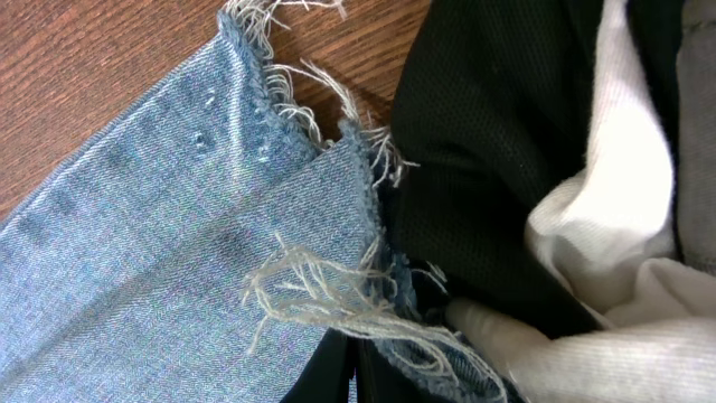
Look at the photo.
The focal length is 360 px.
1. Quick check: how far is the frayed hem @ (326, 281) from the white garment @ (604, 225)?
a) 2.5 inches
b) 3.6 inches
a
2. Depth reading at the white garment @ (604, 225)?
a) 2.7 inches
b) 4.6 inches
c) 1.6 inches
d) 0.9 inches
a
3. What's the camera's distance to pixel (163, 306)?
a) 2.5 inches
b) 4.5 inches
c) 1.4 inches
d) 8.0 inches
b
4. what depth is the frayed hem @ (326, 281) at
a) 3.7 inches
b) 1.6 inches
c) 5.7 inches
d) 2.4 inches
a
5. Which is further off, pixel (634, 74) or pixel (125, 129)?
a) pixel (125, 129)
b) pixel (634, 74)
a
